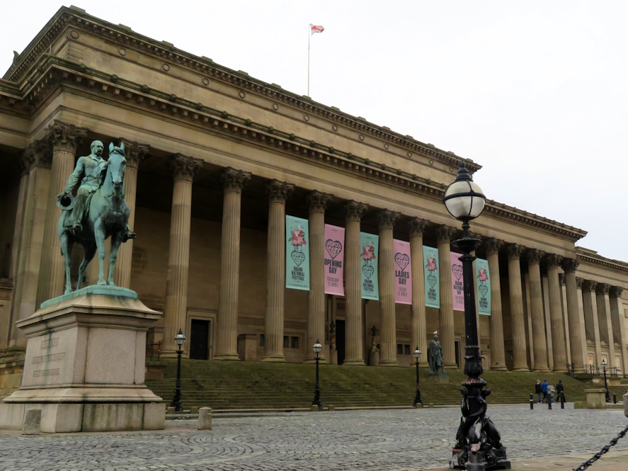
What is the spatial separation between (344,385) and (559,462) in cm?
2531

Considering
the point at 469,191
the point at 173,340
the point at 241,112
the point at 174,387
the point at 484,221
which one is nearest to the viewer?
the point at 469,191

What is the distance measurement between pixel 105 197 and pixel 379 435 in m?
9.14

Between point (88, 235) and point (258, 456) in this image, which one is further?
point (88, 235)

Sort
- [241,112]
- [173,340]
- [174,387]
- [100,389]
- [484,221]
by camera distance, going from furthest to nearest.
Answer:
[484,221] > [241,112] > [173,340] > [174,387] > [100,389]

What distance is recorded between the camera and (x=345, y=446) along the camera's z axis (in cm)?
1239

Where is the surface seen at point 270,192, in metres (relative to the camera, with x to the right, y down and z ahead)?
(-2.82, -2.78, 38.84)

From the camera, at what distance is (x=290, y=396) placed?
30.2m

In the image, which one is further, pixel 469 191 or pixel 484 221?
pixel 484 221

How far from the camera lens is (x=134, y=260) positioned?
41.1 meters

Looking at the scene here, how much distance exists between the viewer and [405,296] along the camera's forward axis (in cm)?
4347

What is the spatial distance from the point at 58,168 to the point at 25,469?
80.2ft

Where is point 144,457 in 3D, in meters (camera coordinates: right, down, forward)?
(-2.77, 3.62, 9.84)

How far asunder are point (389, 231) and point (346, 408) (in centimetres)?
1775

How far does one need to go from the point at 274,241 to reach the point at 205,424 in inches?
909

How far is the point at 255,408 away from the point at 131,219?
1229cm

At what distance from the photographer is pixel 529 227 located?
2260 inches

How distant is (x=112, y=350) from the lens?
14642 millimetres

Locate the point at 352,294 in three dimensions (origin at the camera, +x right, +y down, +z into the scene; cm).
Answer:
(261, 405, 4116)

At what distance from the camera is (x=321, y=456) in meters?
10.7

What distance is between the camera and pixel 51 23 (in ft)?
111

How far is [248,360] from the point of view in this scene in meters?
38.9

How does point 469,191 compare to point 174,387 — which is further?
point 174,387
